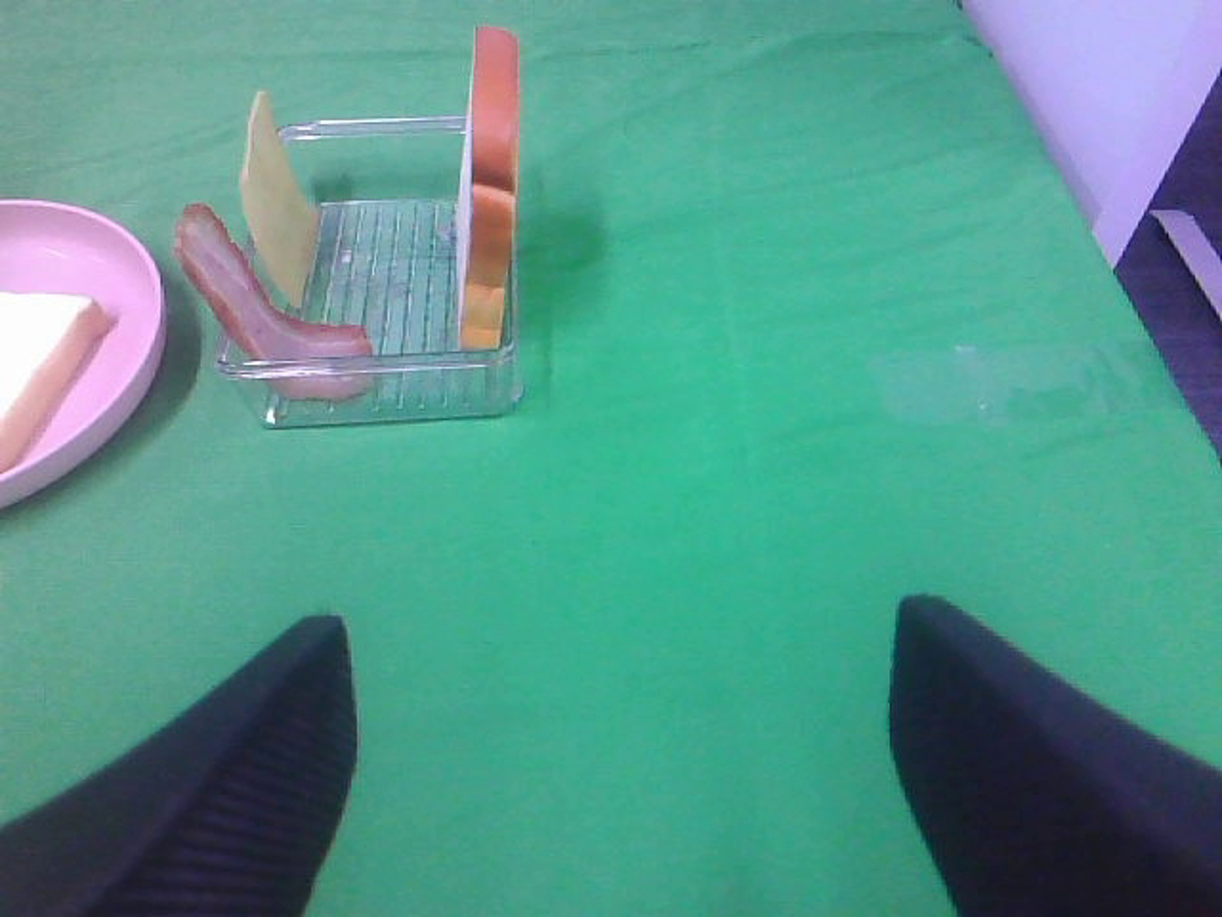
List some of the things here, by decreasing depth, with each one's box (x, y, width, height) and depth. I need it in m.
1. wire dish rack: [216, 117, 307, 311]; 0.535 m
2. pink plate: [0, 201, 164, 305]; 0.523 m

